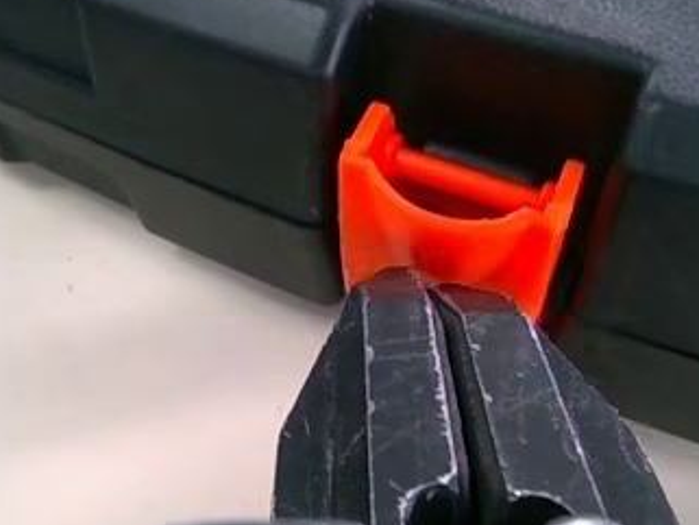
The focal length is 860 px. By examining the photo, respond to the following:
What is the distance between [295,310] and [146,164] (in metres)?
0.04

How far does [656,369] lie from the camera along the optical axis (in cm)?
11.1

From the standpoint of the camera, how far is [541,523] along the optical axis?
0.06 m

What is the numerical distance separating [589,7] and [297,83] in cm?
3.5

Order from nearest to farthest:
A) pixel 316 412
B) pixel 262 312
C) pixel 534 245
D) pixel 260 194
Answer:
pixel 316 412, pixel 534 245, pixel 260 194, pixel 262 312

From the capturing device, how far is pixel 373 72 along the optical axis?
109 millimetres

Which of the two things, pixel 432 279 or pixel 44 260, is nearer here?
pixel 432 279

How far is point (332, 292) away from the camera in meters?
0.14

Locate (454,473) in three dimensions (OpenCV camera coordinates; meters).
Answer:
(0.008, 0.015, 0.063)

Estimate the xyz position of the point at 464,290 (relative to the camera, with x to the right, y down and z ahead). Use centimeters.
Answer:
(1.3, 0.3, 9.7)

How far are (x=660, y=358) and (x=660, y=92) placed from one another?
3.5cm

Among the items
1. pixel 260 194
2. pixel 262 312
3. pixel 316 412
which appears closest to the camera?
pixel 316 412

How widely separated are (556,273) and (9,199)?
4.44 inches

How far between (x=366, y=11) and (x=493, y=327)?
0.04m

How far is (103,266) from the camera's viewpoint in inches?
6.28

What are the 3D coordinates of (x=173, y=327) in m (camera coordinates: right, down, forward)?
(-0.030, 0.011, 0.151)

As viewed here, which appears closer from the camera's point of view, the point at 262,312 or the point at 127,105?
the point at 127,105

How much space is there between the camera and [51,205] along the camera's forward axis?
0.555 feet

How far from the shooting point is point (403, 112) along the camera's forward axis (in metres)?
0.11

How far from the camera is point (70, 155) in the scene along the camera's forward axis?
5.86 inches

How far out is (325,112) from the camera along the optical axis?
0.348ft

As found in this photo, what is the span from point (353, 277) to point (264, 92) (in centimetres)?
2.8
